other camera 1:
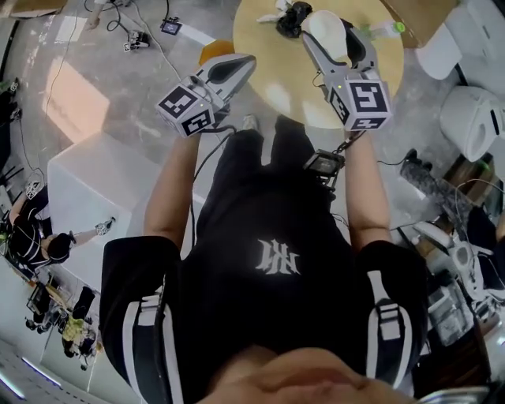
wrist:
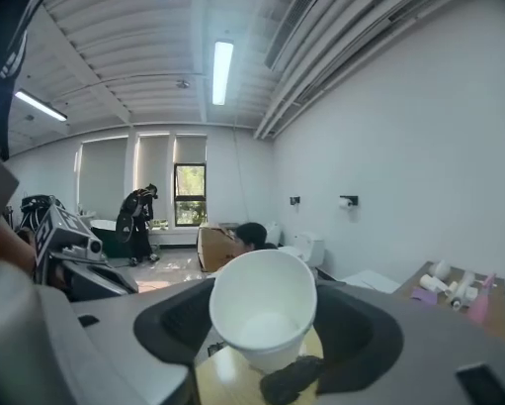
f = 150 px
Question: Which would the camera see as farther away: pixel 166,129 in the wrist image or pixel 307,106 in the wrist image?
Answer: pixel 166,129 in the wrist image

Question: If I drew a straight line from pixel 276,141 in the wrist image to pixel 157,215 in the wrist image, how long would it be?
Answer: 2.73 metres

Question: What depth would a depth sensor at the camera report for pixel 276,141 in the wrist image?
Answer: 2.84 metres

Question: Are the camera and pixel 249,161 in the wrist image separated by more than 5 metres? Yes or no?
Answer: no

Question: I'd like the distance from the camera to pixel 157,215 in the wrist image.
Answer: 2.71 metres

